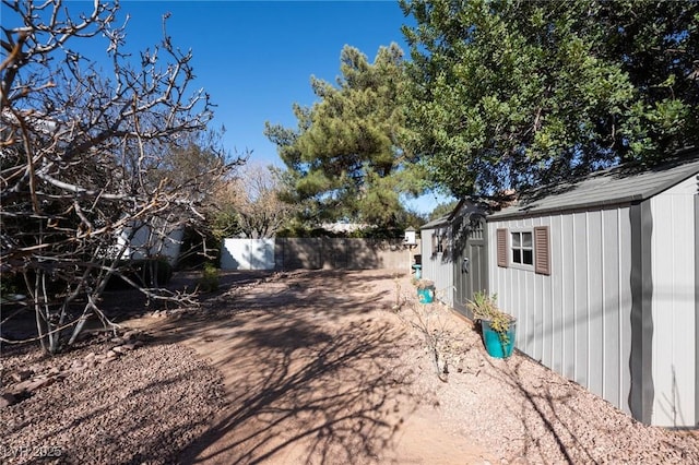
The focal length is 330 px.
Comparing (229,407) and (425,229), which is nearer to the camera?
(229,407)

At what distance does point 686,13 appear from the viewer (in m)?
4.87

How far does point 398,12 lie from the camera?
8.55 m

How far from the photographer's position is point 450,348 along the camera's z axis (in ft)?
14.8

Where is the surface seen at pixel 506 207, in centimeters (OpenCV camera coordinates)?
(279, -44, 590)

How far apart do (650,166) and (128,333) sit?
8.06m

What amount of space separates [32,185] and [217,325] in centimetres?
596

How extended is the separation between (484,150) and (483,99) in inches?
40.6

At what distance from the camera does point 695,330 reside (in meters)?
3.09

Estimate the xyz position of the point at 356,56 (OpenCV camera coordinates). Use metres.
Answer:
(0.34, -8.48, 15.95)

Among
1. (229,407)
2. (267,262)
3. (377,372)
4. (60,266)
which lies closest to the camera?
(60,266)

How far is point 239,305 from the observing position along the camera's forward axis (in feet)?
28.5

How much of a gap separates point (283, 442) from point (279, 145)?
49.2 feet

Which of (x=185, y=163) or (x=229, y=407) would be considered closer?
(x=229, y=407)

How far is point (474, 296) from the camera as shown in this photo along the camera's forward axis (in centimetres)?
637

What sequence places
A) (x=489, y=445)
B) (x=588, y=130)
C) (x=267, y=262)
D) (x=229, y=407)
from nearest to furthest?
(x=489, y=445) < (x=229, y=407) < (x=588, y=130) < (x=267, y=262)

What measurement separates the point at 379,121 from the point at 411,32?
6954mm

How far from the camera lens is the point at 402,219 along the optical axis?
1950 cm

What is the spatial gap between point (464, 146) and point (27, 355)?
724 centimetres

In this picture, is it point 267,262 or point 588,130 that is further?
point 267,262

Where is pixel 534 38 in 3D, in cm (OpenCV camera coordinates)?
(322, -337, 577)

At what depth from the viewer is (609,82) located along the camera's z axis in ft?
15.3

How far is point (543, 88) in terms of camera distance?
210 inches
